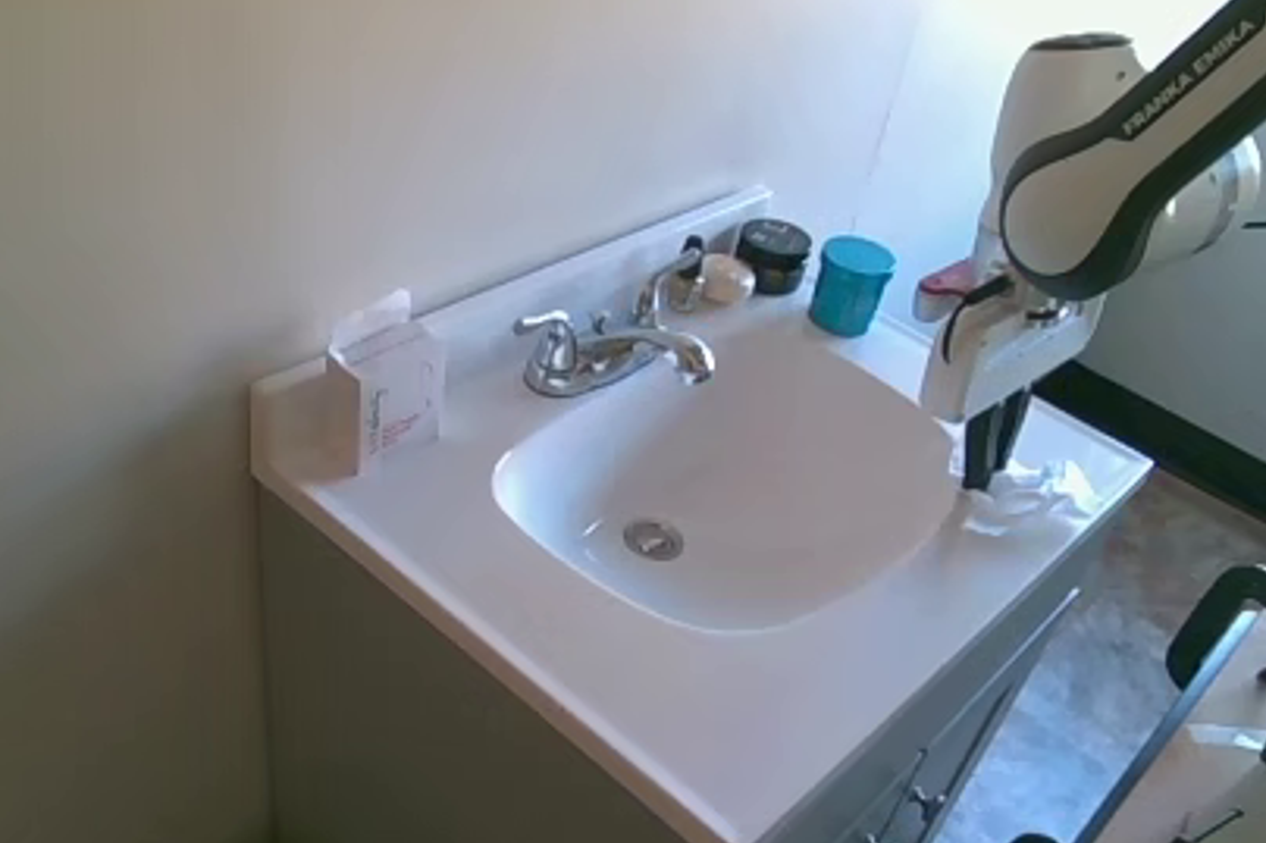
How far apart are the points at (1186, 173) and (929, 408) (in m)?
0.256
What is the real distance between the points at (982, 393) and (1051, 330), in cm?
9.0
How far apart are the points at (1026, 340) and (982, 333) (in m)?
0.075
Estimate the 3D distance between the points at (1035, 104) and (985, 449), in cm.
26.5
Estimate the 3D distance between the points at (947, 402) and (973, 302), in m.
0.072
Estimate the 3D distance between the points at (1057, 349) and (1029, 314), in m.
0.075
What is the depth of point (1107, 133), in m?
0.702
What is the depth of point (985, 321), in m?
0.870
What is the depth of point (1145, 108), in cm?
68.3
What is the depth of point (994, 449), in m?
0.975
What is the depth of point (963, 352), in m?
0.868
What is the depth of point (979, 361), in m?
0.877
